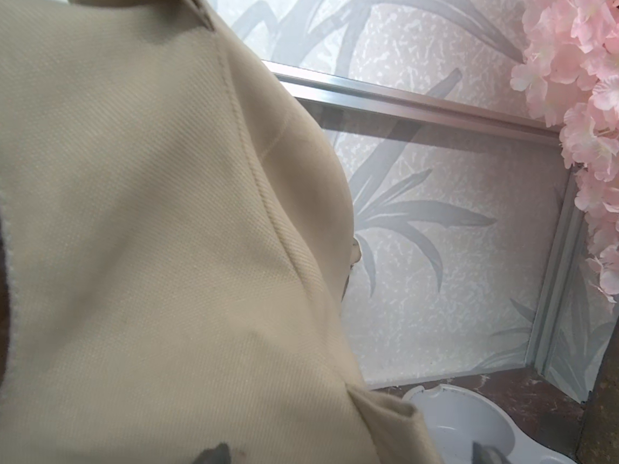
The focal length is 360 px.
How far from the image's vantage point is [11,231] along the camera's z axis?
0.346ft

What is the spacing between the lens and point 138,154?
0.379 ft

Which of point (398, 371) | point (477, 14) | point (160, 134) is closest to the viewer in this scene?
point (160, 134)

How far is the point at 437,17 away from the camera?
0.490 meters

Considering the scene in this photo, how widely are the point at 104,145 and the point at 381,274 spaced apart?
47.1 centimetres

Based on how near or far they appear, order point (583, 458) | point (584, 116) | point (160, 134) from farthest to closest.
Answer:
point (583, 458) → point (584, 116) → point (160, 134)

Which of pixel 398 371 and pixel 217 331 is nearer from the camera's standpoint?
pixel 217 331

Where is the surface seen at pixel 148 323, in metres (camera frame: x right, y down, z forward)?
(-0.048, 0.026, 0.113)

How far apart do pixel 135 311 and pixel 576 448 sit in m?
0.537

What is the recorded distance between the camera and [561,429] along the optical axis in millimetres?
453

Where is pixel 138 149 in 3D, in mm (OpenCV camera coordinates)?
(-50, -22, 116)

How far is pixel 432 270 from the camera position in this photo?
571mm

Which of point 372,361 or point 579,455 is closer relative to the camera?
point 579,455

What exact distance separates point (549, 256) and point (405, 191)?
1.085 ft

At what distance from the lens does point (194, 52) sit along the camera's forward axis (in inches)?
4.70

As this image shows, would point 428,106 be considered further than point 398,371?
No

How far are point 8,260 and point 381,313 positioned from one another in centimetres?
50.7

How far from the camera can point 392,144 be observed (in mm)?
509

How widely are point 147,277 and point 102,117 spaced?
1.79 inches

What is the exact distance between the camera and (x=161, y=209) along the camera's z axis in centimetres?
12.2

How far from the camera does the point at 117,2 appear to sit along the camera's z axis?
4.94 inches

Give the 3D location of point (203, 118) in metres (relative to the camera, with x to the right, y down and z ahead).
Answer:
(-0.032, -0.032, 0.119)

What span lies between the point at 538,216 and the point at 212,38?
0.651 meters
